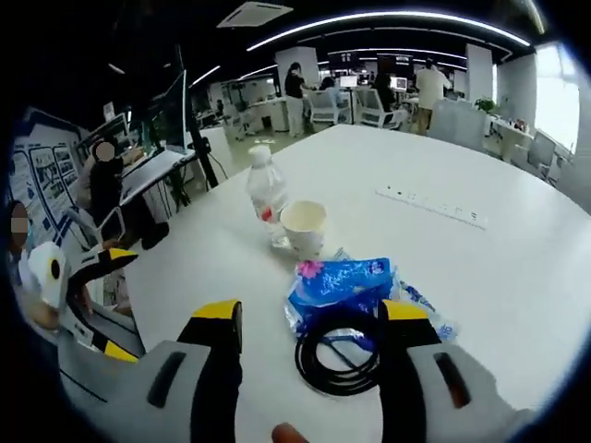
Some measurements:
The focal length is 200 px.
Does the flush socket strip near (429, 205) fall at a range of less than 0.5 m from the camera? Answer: Yep.
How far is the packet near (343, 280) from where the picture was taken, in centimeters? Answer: Approximately 24.0 cm.
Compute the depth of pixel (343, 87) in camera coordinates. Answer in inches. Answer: Approximately 106.6 in.
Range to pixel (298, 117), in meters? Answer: Approximately 3.306 m.
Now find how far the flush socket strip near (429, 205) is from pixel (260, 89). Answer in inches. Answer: Approximately 215.7 in.
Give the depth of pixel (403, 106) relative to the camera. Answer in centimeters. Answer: Approximately 233.2 cm.
